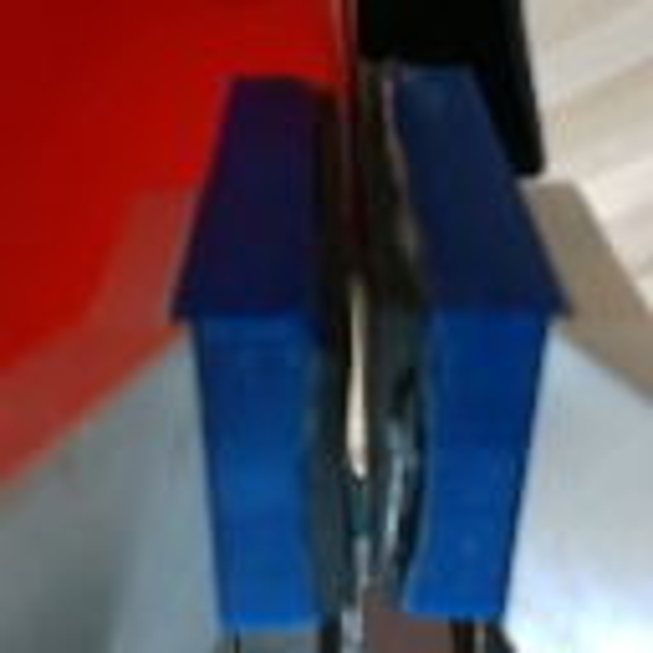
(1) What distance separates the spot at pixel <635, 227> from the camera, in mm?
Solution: 551mm.
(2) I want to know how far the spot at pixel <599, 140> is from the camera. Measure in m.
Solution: 0.507m.
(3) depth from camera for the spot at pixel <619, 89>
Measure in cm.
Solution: 48.2cm.
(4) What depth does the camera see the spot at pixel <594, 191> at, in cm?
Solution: 53.3cm.
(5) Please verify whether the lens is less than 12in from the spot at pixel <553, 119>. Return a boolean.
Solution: False
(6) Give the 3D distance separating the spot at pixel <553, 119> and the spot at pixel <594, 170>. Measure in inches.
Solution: 2.1in.
